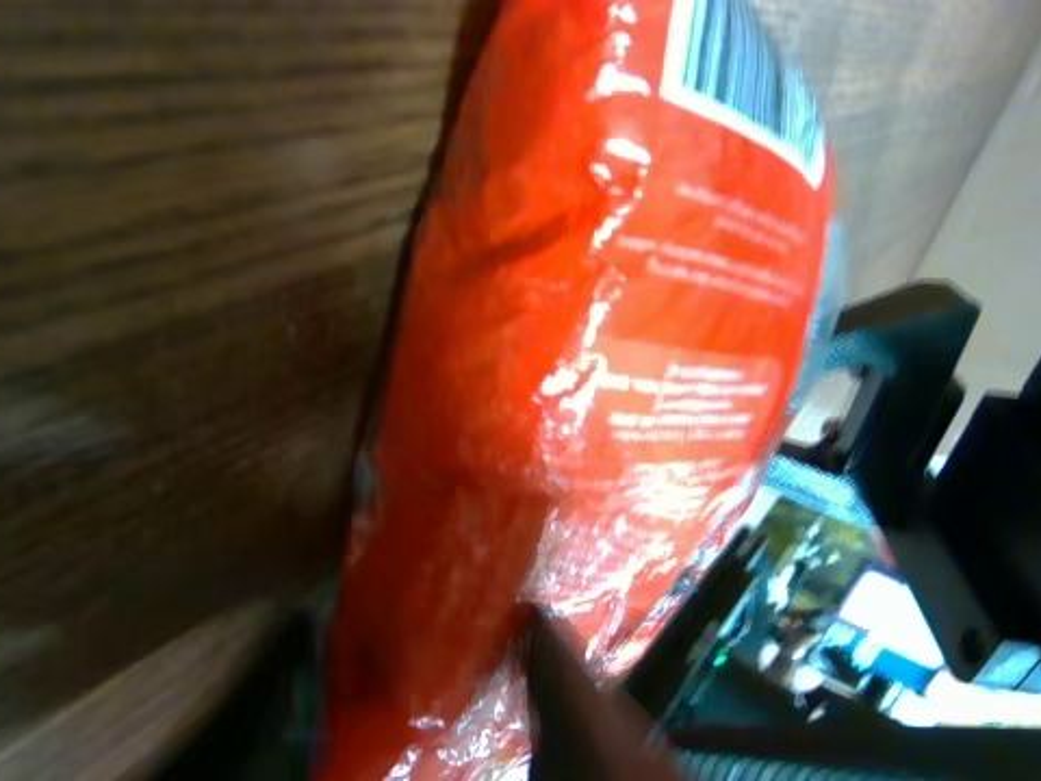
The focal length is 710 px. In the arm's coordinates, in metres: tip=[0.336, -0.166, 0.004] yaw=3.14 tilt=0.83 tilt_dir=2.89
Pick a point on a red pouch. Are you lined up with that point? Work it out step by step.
Red pouch: at (621, 239)
Going straight down, the gripper lands at: (415, 641)
Error right in the image ≈ 0.025 m
Error up in the image ≈ 0.052 m
Image right, in the arm's axes = (cos(yaw), sin(yaw)) = (cos(3.14), sin(3.14)) = (-1.000, 0.002)
Image up, in the arm's axes = (-sin(yaw), cos(yaw)) = (-0.002, -1.000)
Move = error right * image right + error up * image up = 0.025 * (-1.000, 0.002) + 0.052 * (-0.002, -1.000) = (-0.025, -0.052) m
Goal = tip + move = (0.336, -0.166) + (-0.025, -0.052) = (0.311, -0.218) m
Distance to move = sqrt((-0.025)^2 + (-0.052)^2) = 0.058 m
Lined up (within 0.02 m)? 0.058 >= 0.02, so no
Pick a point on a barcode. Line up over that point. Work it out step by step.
Barcode: at (731, 83)
Going straight down, the gripper lands at: (415, 641)
Error right in the image ≈ 0.044 m
Error up in the image ≈ 0.065 m
Image right, in the arm's axes = (cos(yaw), sin(yaw)) = (cos(3.14), sin(3.14)) = (-1.000, 0.002)
Image up, in the arm's axes = (-sin(yaw), cos(yaw)) = (-0.002, -1.000)
Move = error right * image right + error up * image up = 0.044 * (-1.000, 0.002) + 0.065 * (-0.002, -1.000) = (-0.044, -0.065) m
Goal = tip + move = (0.336, -0.166) + (-0.044, -0.065) = (0.292, -0.231) m
Distance to move = sqrt((-0.044)^2 + (-0.065)^2) = 0.078 m
Lined up before moving (within 0.02 m)? 0.078 >= 0.02, so no
